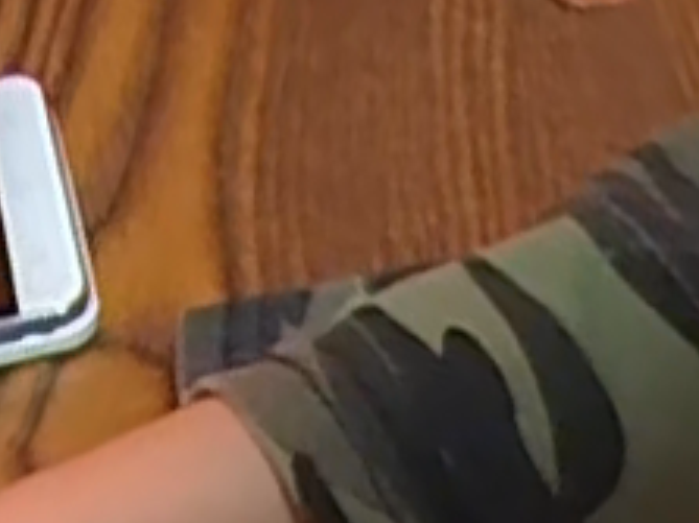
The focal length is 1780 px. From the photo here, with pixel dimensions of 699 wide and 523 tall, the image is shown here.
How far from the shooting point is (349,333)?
252 millimetres

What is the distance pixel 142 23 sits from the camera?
0.403 metres

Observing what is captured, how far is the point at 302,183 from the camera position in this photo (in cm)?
35.9

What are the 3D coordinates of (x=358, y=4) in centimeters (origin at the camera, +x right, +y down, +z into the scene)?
(0.2, -5.8, 40.4)

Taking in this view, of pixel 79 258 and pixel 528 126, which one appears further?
pixel 528 126

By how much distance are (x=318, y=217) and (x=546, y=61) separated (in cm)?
6.8

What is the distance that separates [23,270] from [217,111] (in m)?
0.068

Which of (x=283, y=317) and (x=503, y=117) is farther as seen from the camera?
(x=503, y=117)

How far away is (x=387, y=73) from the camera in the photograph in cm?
38.5

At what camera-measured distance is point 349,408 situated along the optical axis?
0.240 meters

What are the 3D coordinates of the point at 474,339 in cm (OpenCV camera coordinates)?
(1.7, 1.1, 24.7)

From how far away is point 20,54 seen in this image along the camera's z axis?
0.396 metres

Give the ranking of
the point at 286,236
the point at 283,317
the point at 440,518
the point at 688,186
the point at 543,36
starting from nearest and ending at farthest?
the point at 440,518 → the point at 688,186 → the point at 283,317 → the point at 286,236 → the point at 543,36

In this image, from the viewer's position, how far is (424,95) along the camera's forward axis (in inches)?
14.91

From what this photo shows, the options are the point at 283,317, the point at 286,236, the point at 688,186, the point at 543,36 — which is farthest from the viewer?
the point at 543,36

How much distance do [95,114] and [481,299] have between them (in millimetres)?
151

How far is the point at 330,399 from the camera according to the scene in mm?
241

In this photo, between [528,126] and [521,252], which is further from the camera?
[528,126]

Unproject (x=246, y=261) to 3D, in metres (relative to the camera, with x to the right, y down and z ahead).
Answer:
(-0.020, 0.000, 0.343)

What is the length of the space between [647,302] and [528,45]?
0.148 metres

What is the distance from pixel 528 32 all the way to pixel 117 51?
0.090m

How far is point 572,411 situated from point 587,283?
2.0 centimetres

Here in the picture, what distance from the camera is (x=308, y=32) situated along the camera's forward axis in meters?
0.396
